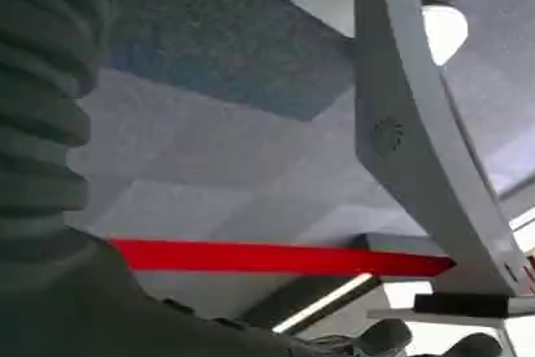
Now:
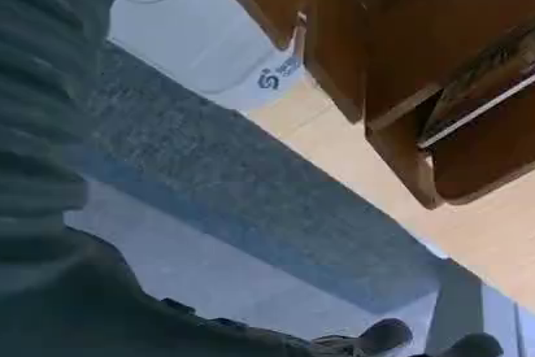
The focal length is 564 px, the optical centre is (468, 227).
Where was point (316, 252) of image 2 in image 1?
[218, 60]
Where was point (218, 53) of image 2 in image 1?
out of view
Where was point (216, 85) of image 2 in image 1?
out of view
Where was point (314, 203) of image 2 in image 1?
out of view
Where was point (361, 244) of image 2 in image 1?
[264, 40]
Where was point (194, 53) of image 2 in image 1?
out of view
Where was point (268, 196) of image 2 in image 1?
out of view
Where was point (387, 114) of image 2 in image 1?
out of view
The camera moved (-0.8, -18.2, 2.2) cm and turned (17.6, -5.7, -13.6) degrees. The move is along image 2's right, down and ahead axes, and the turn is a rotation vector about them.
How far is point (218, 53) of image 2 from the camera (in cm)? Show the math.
Match in image 1: out of view, so can't triangulate
Estimated depth: about 23.9 cm
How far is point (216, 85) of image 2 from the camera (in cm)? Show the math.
Match in image 1: out of view, so can't triangulate
Estimated depth: about 25.2 cm
